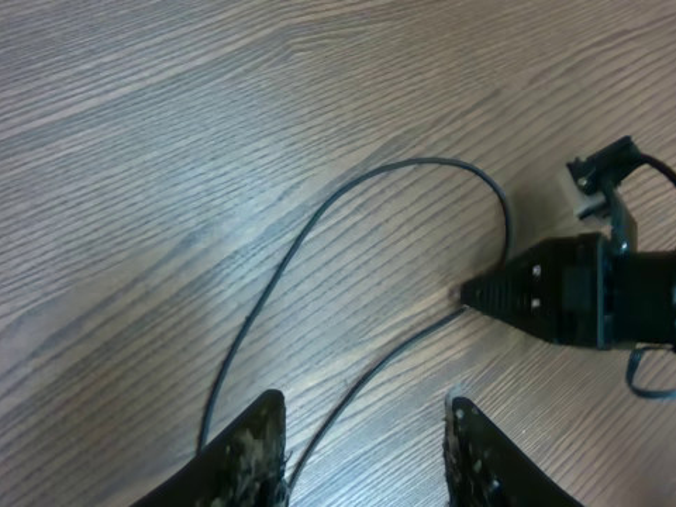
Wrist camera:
[request] Distance of the point at (523, 271) from the lens?
[reply] 0.289 m
[request] Please determine whether the point at (672, 276) is closer to the camera than the point at (317, 106).
[reply] yep
[request] What's the range from the camera to the point at (306, 387)?
[reply] 0.318 m
